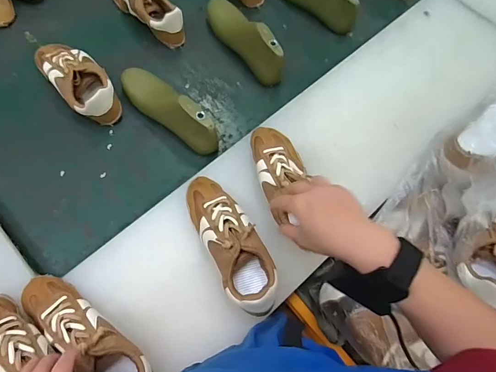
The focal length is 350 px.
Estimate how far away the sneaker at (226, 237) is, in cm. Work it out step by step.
Opposite edges: (202, 176), (267, 314)
Physical size parallel to the image plane ≈ 22.0 cm
Size in the image = √((267 − 202)² + (314 − 176)²) = 153 px
Depth = focal length × physical size / size in the image = 350 × 22.0 / 153 = 50.3 cm
